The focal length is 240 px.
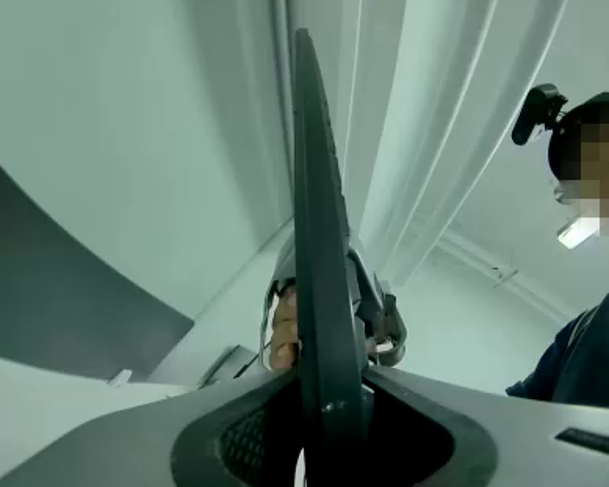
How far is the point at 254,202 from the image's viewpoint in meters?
1.03

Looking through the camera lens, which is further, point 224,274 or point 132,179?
point 224,274

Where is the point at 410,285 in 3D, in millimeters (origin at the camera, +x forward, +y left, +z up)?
(2301, -1112, -442)

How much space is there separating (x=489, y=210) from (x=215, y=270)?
8.364 feet

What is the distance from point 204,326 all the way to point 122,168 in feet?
2.42

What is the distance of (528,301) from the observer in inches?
87.80

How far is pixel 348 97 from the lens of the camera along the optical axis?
29.39 inches

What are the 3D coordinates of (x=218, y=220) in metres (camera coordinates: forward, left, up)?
(0.879, 0.327, 0.090)

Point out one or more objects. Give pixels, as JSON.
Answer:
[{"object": "keyboard", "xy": [315, 248]}]

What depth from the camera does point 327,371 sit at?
0.09 m

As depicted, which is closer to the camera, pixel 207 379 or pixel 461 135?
pixel 207 379

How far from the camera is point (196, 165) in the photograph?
26.67 inches

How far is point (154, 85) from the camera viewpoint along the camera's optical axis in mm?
451

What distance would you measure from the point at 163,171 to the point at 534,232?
298.3cm

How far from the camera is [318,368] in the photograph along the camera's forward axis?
87 mm

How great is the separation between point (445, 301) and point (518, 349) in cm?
115.3

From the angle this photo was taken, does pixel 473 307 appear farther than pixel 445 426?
Yes

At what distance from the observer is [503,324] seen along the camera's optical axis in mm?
2105
